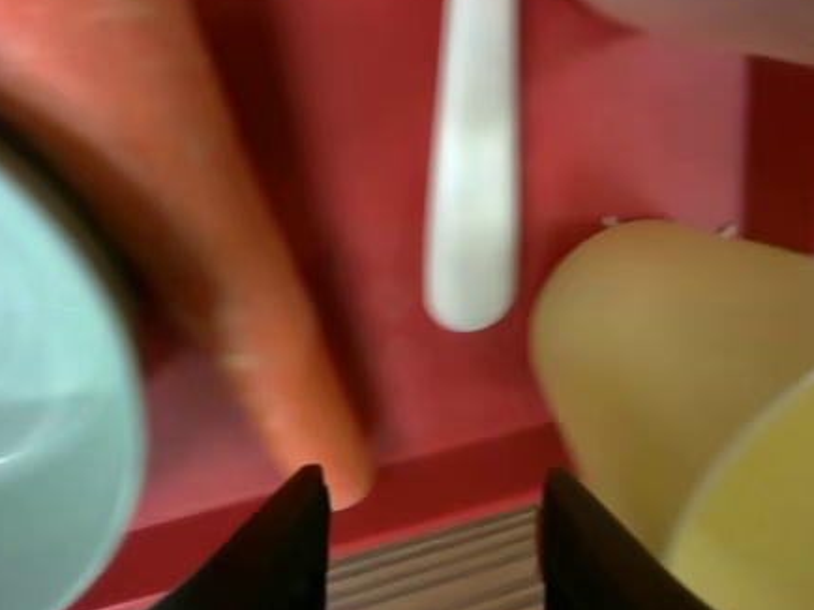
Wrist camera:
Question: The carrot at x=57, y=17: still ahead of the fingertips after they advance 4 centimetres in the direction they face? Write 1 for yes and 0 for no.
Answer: 0

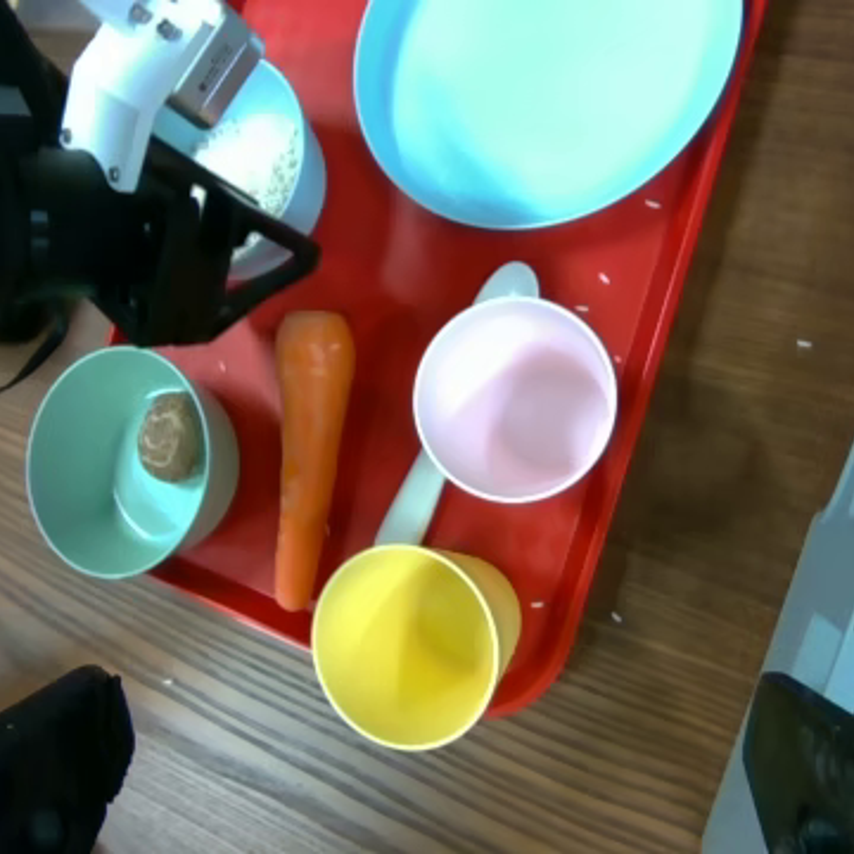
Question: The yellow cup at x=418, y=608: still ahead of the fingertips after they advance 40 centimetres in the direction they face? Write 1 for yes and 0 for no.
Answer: 0

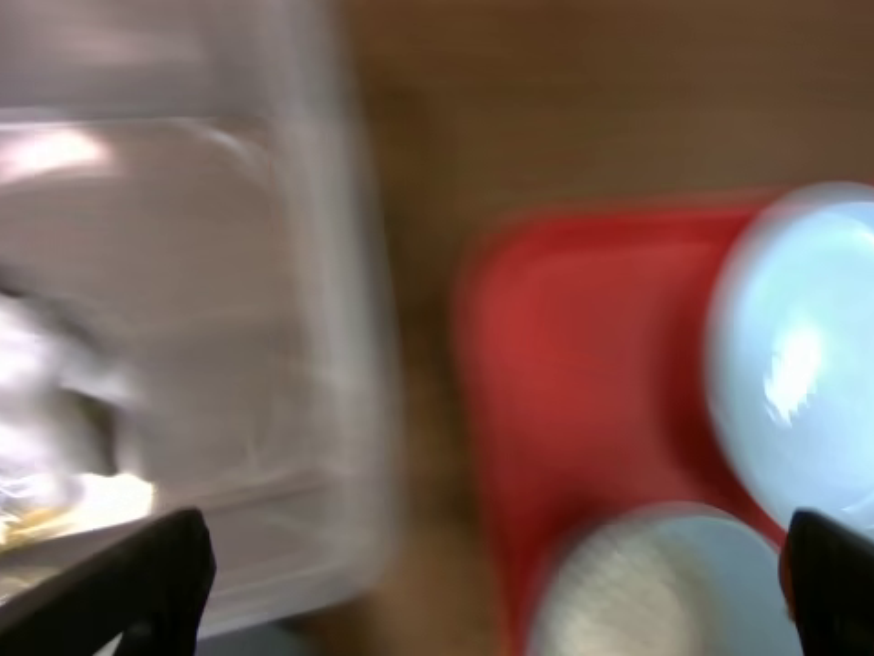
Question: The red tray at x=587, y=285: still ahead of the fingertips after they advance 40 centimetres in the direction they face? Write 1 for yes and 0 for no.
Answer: 0

